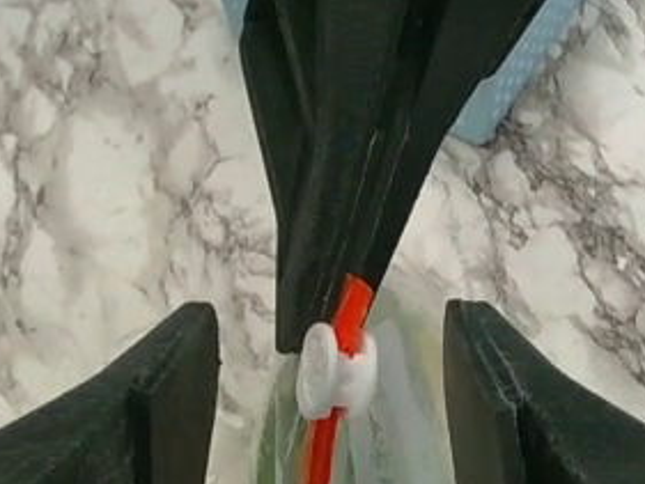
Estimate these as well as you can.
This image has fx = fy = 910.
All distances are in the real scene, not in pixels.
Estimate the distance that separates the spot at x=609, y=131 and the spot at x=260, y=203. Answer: ~217 millimetres
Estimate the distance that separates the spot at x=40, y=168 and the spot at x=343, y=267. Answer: ~454 millimetres
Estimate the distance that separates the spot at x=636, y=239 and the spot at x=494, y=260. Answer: ~82 millimetres
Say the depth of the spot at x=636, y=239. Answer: ~502 millimetres
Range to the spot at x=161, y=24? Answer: ~629 millimetres
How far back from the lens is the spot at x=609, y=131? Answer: ~543 millimetres
